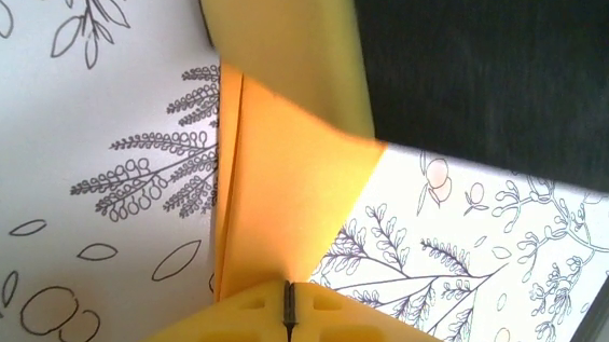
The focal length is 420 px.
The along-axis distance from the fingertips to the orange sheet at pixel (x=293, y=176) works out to 1.1cm.
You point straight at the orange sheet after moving 0.1cm right and 2.7cm up.
